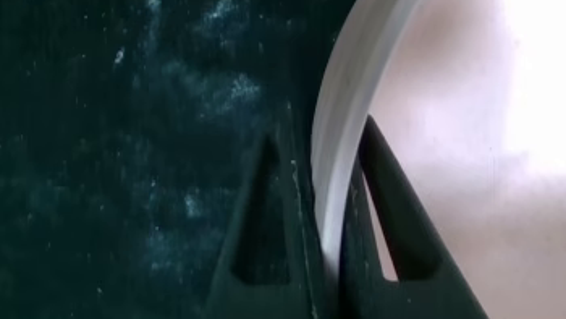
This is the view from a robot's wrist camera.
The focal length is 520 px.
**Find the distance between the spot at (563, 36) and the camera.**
~139 millimetres

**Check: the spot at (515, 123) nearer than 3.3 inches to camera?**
No

